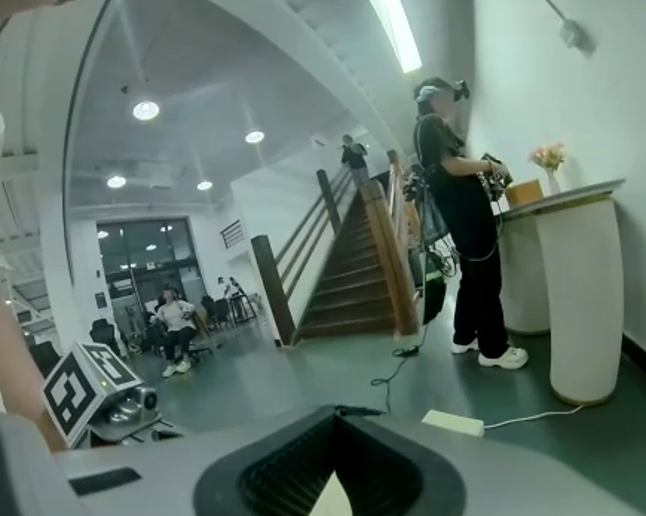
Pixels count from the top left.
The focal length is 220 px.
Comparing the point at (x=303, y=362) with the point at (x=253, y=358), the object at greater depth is the point at (x=253, y=358).
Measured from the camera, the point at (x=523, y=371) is 0.78 meters away.
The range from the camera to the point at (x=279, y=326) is 2.56 meters.
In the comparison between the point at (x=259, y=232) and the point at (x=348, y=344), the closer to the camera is the point at (x=348, y=344).
